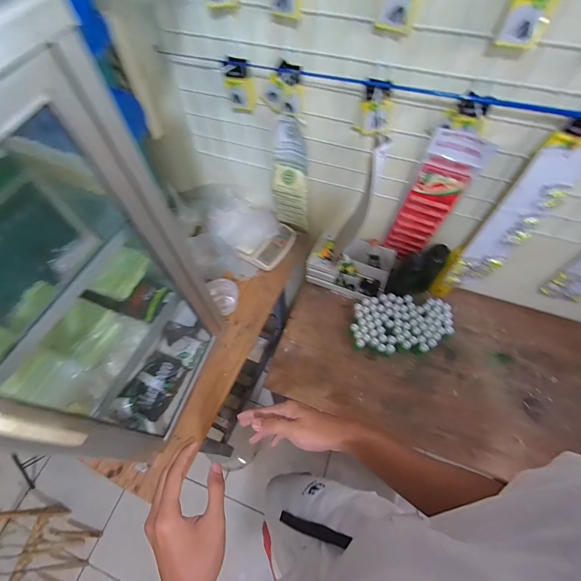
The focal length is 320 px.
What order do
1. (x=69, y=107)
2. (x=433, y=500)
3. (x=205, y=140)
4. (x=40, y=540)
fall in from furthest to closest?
(x=40, y=540) > (x=205, y=140) > (x=433, y=500) > (x=69, y=107)

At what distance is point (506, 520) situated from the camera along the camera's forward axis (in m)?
0.277

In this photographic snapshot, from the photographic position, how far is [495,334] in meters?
0.916

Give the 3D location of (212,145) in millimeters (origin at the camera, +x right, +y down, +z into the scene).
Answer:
(-215, -391, 854)

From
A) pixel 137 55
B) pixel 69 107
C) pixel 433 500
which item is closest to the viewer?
pixel 69 107

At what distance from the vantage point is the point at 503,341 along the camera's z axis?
2.962 ft

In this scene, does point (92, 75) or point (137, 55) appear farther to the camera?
point (137, 55)

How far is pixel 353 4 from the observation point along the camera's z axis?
1.664 feet

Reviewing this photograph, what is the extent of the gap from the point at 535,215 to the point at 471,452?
55.9 centimetres

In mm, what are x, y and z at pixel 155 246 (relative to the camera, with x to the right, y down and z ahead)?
(-203, -66, 471)

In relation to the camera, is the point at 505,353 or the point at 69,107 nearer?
the point at 69,107

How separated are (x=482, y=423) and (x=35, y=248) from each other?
1.066m

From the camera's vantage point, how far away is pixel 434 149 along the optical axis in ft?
2.131

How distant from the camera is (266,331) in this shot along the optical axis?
1.304m

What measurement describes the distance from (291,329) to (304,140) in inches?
19.42

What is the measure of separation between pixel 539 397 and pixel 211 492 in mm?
848

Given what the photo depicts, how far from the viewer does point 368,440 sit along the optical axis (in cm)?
46.5

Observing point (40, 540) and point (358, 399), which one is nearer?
point (358, 399)

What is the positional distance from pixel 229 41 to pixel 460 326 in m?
0.892

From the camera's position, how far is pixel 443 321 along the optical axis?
890 millimetres

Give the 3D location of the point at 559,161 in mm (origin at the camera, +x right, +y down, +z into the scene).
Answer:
(465, -224, 571)

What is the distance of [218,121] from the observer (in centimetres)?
78.5

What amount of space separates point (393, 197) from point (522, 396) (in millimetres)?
603
